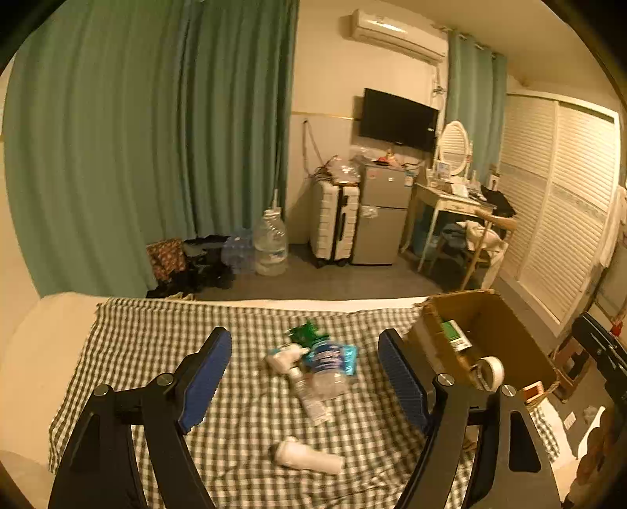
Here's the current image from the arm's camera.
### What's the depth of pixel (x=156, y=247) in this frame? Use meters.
From the viewpoint of this photo, pixel (x=156, y=247) is 1.484 meters away.

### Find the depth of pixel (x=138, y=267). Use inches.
Seen from the camera, pixel (x=138, y=267) lies at a depth of 47.0 inches.

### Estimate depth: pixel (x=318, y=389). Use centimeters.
The range from the camera to pixel (x=318, y=389) is 38.1 centimeters.

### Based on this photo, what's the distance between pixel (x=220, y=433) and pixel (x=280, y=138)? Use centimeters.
The segment joining pixel (x=220, y=433) and pixel (x=280, y=138) has a length of 194.4 centimeters.

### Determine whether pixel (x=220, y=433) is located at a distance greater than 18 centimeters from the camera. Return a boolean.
true

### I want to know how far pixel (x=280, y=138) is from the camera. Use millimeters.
The distance from the camera to pixel (x=280, y=138) is 1743 millimeters.

